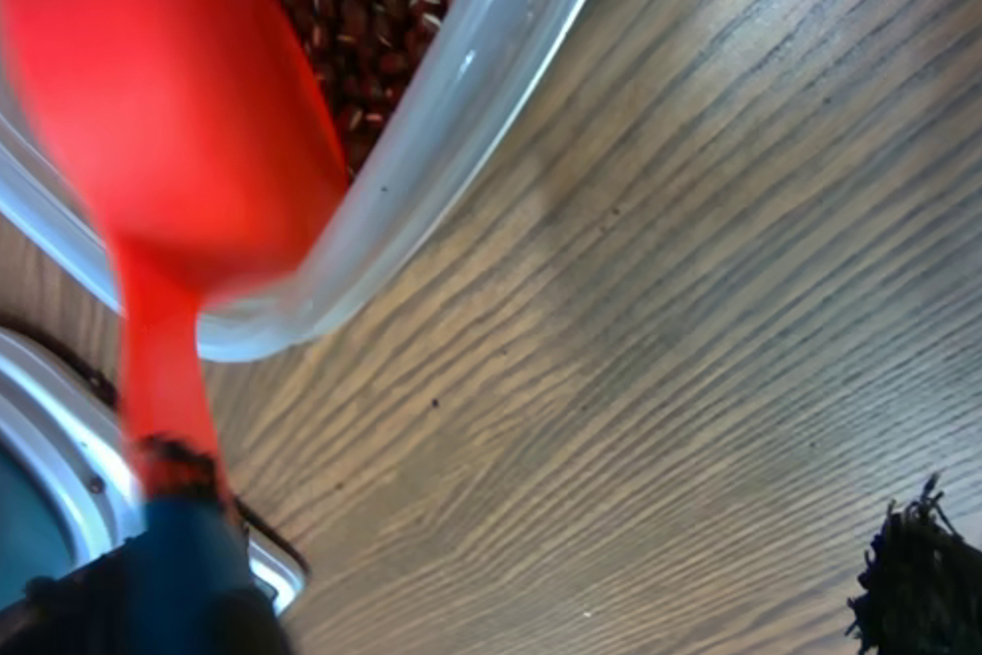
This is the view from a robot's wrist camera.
Only counting the approach direction, the orange scoop at (158,68) is forward of the fingertip plane by 31 mm.
To be in line with the orange scoop at (158,68), the fingertips should slide 61 mm to the left.
The gripper-frame vertical offset from the gripper line to the orange scoop at (158,68) comes out to 64 mm up.
